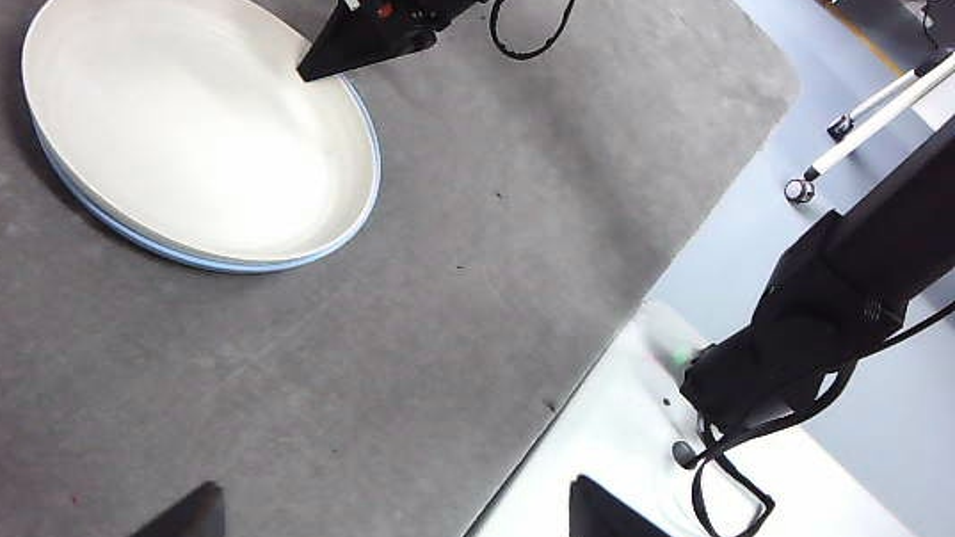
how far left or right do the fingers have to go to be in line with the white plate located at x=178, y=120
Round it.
Left 0.13 meters
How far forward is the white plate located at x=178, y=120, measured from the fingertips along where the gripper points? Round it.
0.38 meters
